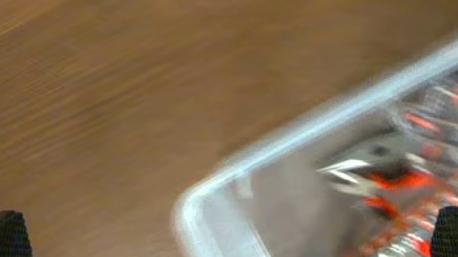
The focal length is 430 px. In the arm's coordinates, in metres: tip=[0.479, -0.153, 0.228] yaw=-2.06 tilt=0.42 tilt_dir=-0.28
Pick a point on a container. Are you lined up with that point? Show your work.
Container: at (265, 223)
Going straight down, the gripper lands at: (261, 111)
Error right in the image: about 0.004 m
Error up in the image: about -0.090 m
Image right, in the arm's axes = (cos(yaw), sin(yaw)) = (cos(-2.06), sin(-2.06)) = (-0.470, -0.883)
Image up, in the arm's axes = (-sin(yaw), cos(yaw)) = (0.883, -0.470)
Move = error right * image right + error up * image up = 0.004 * (-0.470, -0.883) + (-0.090) * (0.883, -0.470) = (-0.081, 0.039) m
New position = tip + move = (0.479, -0.153) + (-0.081, 0.039) = (0.398, -0.114) m
Distance to move = sqrt((-0.081)^2 + 0.039^2) = 0.090 m
Lined up (within 0.02 m)? 0.090 >= 0.02, so no
